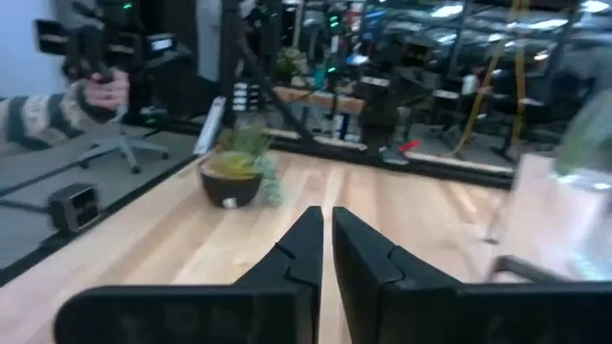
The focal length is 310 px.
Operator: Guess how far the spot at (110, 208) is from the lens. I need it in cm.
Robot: It's 43 centimetres away.
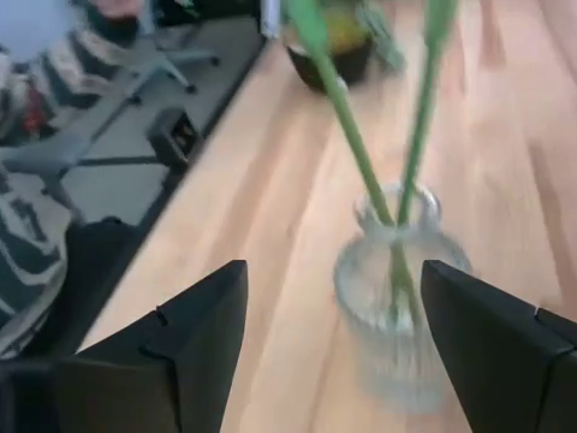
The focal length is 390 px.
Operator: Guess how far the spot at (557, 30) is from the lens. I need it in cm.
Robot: It's 43 centimetres away.
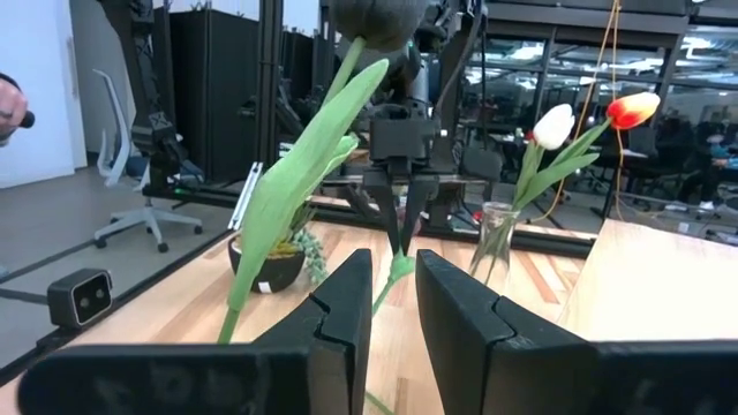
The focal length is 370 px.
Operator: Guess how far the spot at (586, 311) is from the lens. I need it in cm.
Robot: It's 23 centimetres away.
